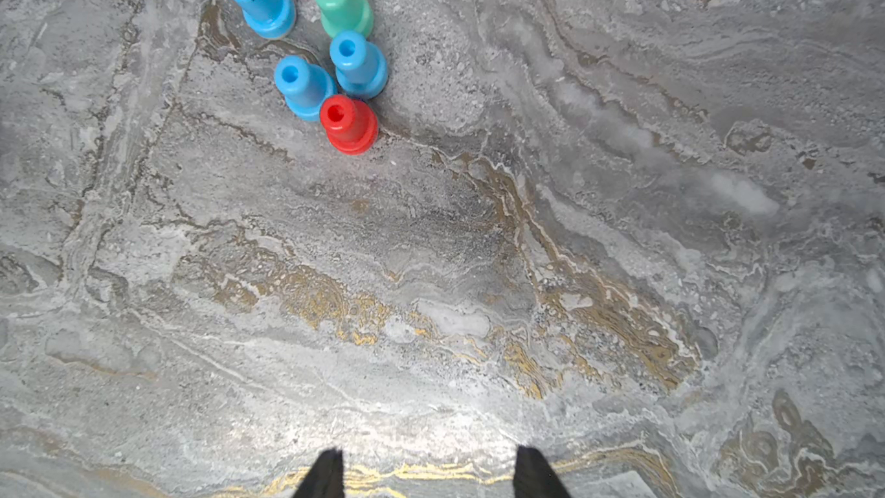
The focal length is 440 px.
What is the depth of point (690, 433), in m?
0.22
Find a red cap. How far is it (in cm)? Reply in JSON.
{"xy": [350, 121], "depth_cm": 20.0}
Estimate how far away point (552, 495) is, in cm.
7.8
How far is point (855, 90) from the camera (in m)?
0.21
